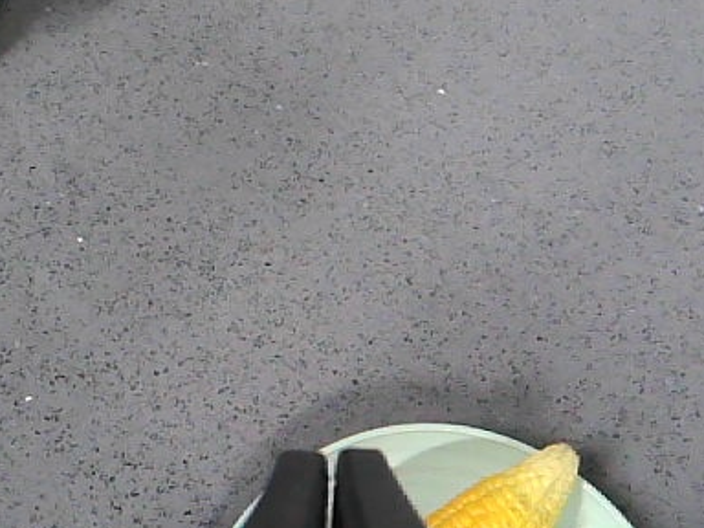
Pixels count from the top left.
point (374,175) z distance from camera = 49 centimeters
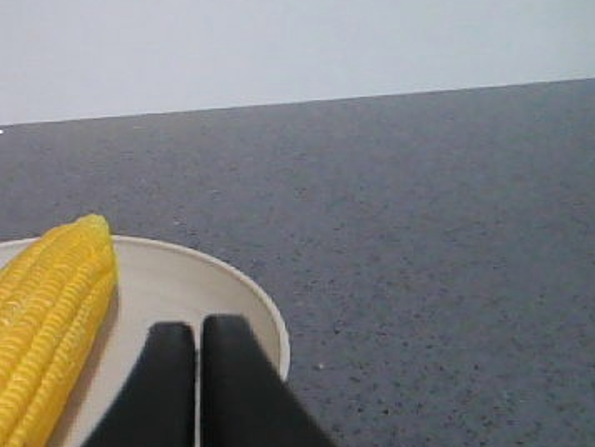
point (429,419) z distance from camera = 31 centimeters
